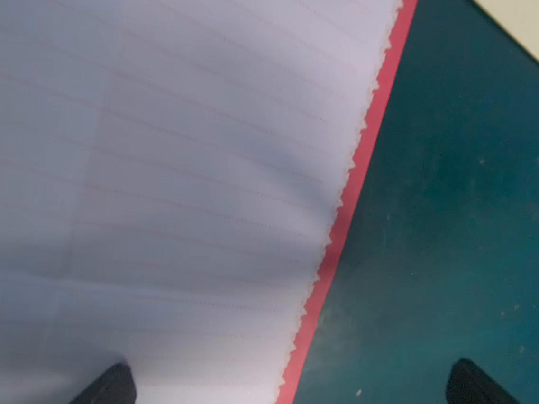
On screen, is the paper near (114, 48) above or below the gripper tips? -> In the shot, the paper near (114, 48) is above the gripper tips.
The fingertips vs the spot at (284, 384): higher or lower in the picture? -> In the picture, the fingertips appear higher than the spot at (284, 384).
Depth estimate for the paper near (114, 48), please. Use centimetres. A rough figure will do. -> The paper near (114, 48) has a depth from the camera of 8 centimetres.
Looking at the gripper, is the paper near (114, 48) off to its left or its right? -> To grasp the paper near (114, 48), the jaws have to slide left.
